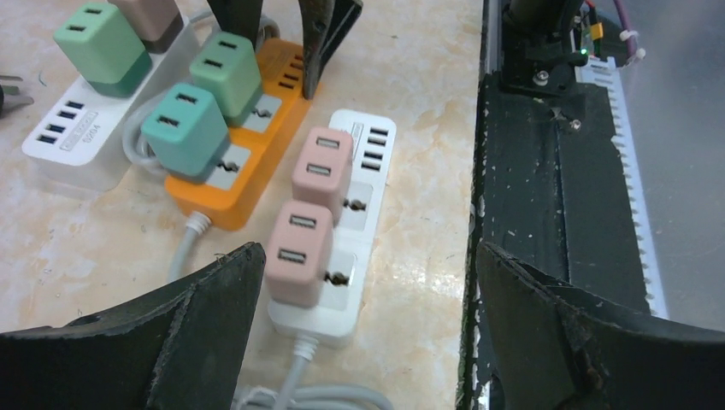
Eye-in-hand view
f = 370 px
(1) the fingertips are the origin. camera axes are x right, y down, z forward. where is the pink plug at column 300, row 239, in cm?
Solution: (-3.4, -0.2, 3.4)
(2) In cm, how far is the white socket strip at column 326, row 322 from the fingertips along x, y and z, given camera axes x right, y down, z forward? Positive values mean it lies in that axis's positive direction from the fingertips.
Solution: (-2.3, 4.4, 5.0)
